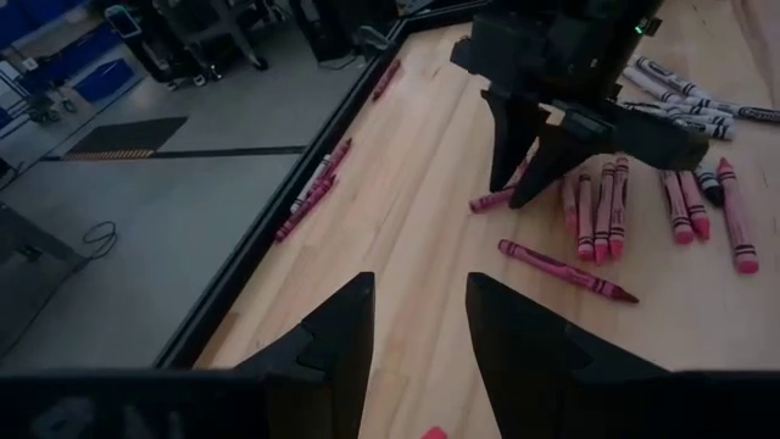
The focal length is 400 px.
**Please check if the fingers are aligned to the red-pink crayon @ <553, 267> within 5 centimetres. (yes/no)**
no

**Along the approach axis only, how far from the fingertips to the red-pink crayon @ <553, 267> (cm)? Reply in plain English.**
Around 13.6 centimetres forward.

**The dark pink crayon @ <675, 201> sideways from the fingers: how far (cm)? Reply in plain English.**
About 17.5 centimetres right, I think.

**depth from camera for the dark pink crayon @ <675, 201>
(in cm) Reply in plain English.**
Maybe 25.6 centimetres.

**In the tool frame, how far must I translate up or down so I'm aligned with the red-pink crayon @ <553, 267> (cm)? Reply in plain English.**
The gripper should go 6.0 centimetres down.

